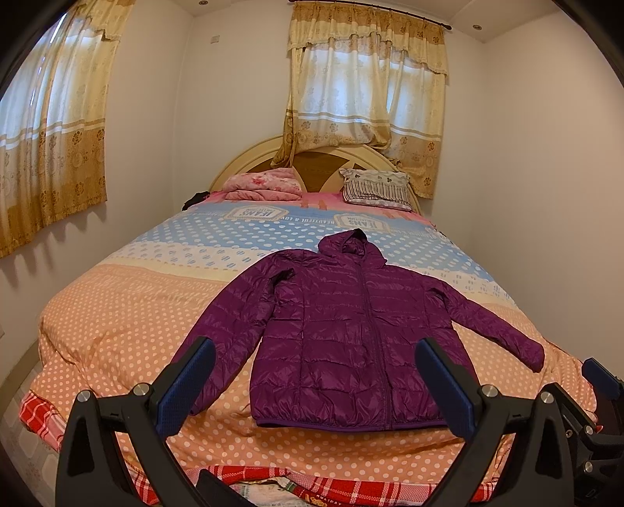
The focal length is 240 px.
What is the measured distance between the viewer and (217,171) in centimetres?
200.7

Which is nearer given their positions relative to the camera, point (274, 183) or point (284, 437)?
point (284, 437)

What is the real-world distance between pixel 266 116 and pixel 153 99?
3.600 feet

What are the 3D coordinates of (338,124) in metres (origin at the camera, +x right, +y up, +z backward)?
(0.198, 1.197, -1.740)

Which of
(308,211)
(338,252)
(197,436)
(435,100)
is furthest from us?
(435,100)

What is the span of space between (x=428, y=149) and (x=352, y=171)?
758mm

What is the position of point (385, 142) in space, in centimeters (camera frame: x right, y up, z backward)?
(60.2, 108.0, -179.1)

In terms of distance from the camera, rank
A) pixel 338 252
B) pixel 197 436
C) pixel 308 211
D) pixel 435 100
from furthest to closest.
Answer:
pixel 435 100 > pixel 308 211 > pixel 338 252 > pixel 197 436

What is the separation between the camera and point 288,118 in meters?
1.719

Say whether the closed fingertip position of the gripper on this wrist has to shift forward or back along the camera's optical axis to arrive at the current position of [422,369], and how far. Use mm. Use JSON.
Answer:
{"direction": "back", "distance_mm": 30}

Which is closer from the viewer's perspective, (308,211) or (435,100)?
(308,211)

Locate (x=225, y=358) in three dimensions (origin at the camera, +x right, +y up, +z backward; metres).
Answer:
(-0.154, -0.155, -0.378)

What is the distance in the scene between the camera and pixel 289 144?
71.73 inches

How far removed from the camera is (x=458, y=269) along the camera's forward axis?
33.64 inches

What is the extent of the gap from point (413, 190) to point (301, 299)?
1.856 m

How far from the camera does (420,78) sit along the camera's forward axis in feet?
4.947

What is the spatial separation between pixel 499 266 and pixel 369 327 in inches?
69.40

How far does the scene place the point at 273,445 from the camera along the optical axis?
304 mm

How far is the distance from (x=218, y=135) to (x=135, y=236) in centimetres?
118.3

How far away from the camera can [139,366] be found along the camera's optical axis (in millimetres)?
331

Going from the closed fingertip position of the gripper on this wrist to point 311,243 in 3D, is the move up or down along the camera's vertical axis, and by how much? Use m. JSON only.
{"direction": "up", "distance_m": 0.133}

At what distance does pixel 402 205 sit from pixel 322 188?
0.695 meters

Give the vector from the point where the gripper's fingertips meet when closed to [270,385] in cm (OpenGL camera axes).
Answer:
(-6.7, -14.3, -20.4)

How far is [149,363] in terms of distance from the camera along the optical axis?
342 millimetres

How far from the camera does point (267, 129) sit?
183.3cm

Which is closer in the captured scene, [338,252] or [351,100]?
[338,252]

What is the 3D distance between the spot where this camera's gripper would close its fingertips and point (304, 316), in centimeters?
37.9
